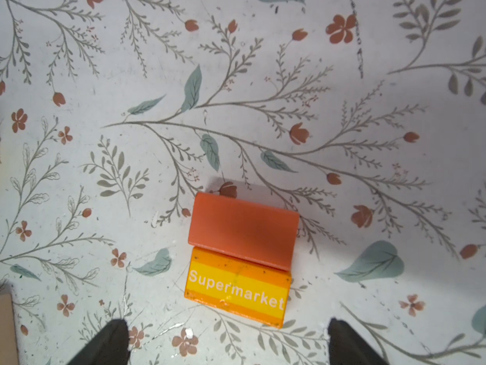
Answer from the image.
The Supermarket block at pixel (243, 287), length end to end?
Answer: 5.6 centimeters.
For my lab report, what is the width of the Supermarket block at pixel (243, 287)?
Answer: 2.8 centimeters.
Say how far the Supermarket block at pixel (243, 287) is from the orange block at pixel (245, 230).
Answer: 3.0 centimeters.
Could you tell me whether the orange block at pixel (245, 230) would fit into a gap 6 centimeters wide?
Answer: Yes.
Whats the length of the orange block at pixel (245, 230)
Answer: 5.8 centimeters.
